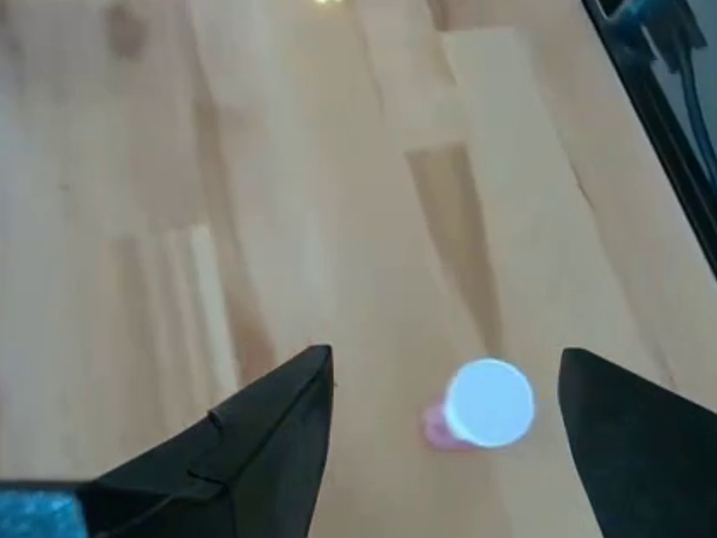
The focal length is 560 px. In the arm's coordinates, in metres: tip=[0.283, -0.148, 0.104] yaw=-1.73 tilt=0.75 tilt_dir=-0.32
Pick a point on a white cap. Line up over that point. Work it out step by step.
White cap: at (489, 399)
Spot straight below the gripper: (385, 443)
Offset right in the image: about 0.023 m
Offset up in the image: about 0.007 m
Image right, in the arm's axes = (cos(yaw), sin(yaw)) = (cos(-1.73), sin(-1.73)) = (-0.159, -0.987)
Image up, in the arm's axes = (-sin(yaw), cos(yaw)) = (0.987, -0.159)
Move = offset right * image right + offset up * image up = 0.023 * (-0.159, -0.987) + 0.007 * (0.987, -0.159) = (0.003, -0.024) m
New position = tip + move = (0.283, -0.148) + (0.003, -0.024) = (0.286, -0.172) m
Distance to move = sqrt(0.003^2 + (-0.024)^2) = 0.024 m
Already lined up (within 0.02 m)? 0.024 >= 0.02, so no
